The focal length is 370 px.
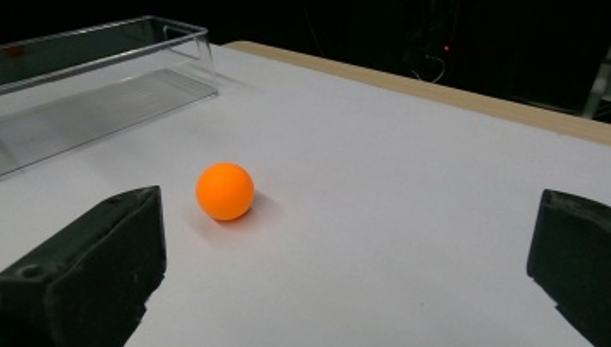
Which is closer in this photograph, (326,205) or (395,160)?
(326,205)

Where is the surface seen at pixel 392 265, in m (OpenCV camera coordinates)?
(0.052, 0.055, 0.225)

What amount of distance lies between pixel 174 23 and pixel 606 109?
164.9cm

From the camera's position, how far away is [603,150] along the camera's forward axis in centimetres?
30.7

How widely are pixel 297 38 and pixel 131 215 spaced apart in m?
1.491

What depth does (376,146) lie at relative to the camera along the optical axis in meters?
0.336

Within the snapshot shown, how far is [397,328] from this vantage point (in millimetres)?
191

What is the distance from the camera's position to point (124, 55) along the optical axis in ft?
1.175

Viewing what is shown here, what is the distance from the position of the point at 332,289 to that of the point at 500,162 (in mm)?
186

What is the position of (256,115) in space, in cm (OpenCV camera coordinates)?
(-5.3, -6.3, 40.6)

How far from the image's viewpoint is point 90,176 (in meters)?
0.330

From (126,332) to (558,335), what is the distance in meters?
0.198

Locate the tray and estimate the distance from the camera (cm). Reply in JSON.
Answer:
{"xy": [74, 45], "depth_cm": 44.4}

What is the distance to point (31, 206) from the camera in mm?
299

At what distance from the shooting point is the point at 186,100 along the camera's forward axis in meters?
0.452

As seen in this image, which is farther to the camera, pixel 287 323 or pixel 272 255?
pixel 272 255

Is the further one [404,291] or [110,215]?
[404,291]

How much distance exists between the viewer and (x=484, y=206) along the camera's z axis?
0.260 meters

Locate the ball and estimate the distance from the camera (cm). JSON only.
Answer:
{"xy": [225, 191], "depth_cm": 24.5}
